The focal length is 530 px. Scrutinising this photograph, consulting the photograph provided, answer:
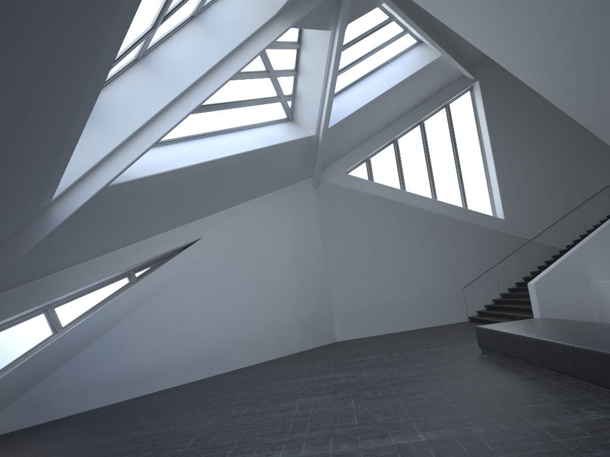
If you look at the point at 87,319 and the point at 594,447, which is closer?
the point at 594,447

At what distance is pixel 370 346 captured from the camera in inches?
619

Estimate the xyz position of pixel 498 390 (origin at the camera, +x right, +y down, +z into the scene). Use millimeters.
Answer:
(2727, 2282, 7453)

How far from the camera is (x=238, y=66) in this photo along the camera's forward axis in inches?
456

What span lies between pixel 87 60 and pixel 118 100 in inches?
255

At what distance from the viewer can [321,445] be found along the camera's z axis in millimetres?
5841

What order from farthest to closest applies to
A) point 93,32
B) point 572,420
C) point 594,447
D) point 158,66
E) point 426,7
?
point 426,7 → point 158,66 → point 572,420 → point 594,447 → point 93,32

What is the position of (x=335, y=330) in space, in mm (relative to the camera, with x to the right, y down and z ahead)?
(1089, 3625, 18747)

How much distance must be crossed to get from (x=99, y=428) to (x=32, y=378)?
219 centimetres

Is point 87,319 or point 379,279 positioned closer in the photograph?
point 87,319

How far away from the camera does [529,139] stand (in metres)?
21.9

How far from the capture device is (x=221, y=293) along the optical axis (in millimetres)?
14361

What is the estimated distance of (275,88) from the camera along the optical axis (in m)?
16.0

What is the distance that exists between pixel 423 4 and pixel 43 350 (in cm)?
1196

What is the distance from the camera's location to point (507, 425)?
5.65m

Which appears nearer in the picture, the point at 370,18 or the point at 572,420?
the point at 572,420

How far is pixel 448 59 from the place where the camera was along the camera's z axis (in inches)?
765

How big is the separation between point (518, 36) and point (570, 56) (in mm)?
1259

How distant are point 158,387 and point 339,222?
949 centimetres

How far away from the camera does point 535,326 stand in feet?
31.6

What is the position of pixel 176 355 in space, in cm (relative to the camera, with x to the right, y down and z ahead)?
(-309, 306, 1271)

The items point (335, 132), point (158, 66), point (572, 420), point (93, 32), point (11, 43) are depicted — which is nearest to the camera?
point (11, 43)

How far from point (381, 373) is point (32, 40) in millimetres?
8824
